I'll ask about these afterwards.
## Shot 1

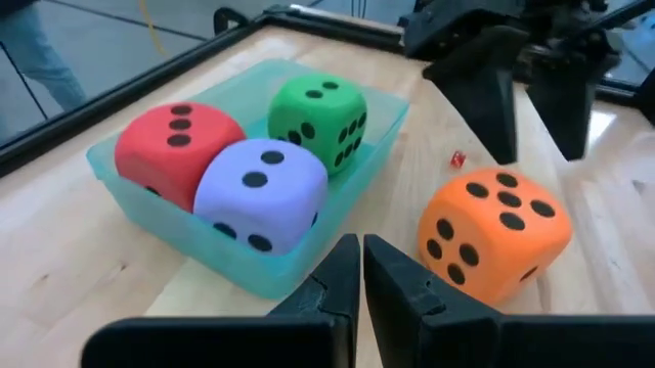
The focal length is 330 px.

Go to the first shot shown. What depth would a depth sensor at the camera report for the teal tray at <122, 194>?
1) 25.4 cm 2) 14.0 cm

1) 25.4 cm

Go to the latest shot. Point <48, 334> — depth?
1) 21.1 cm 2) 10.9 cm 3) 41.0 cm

1) 21.1 cm

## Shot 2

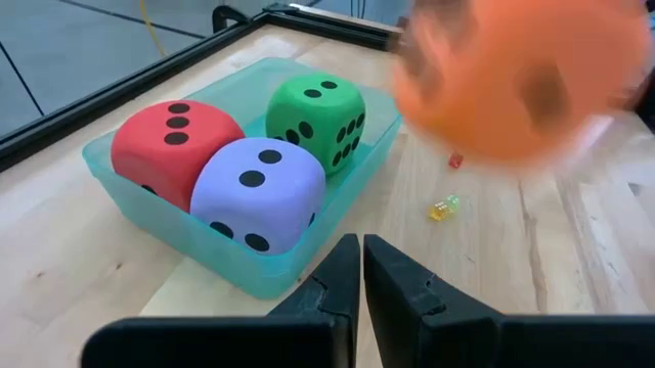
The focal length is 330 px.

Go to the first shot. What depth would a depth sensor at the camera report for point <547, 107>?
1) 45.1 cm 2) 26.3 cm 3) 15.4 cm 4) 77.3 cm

2) 26.3 cm

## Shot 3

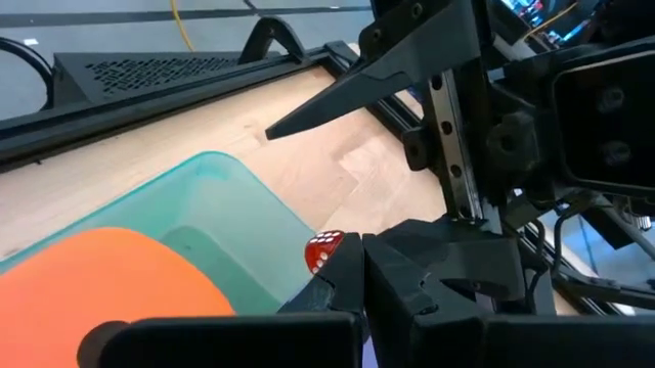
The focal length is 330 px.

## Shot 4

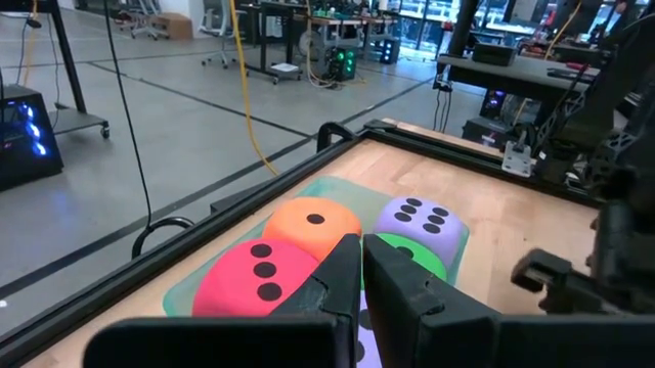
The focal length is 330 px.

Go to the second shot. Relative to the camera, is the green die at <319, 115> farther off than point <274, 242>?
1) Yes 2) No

1) Yes

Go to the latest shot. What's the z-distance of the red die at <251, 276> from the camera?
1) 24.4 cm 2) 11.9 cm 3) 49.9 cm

1) 24.4 cm

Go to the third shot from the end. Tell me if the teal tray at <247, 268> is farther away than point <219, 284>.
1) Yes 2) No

2) No

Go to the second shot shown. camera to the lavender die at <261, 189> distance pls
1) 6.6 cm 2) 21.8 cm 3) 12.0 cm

2) 21.8 cm

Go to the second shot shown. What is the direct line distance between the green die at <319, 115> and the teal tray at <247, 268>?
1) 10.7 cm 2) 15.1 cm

2) 15.1 cm

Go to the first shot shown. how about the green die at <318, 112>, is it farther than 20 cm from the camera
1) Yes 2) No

1) Yes

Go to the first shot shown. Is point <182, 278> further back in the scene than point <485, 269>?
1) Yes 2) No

1) Yes

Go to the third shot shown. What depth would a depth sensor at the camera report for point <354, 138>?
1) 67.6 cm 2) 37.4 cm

2) 37.4 cm

